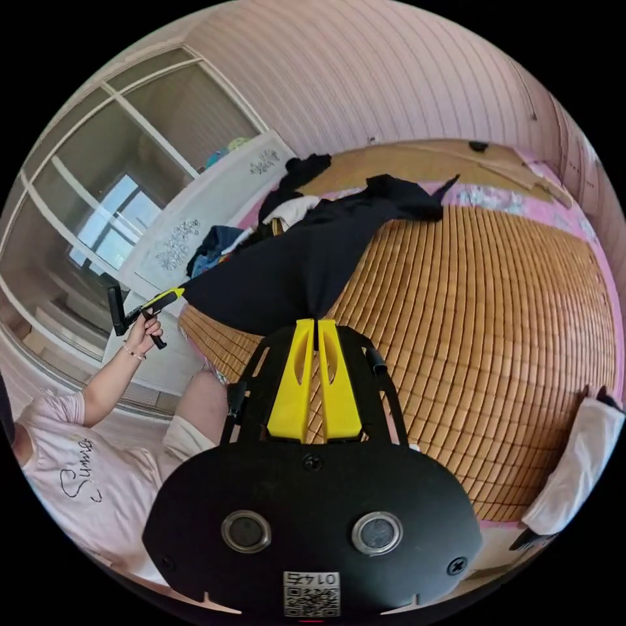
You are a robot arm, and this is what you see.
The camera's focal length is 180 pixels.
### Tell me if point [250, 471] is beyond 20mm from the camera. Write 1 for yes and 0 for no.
1

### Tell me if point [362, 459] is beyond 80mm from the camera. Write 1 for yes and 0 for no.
0

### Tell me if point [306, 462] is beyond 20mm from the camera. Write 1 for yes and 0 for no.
1

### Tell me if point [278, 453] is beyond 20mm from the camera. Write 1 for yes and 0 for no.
1

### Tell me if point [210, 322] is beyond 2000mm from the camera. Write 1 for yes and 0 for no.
0

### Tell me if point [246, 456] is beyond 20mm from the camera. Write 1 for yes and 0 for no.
1

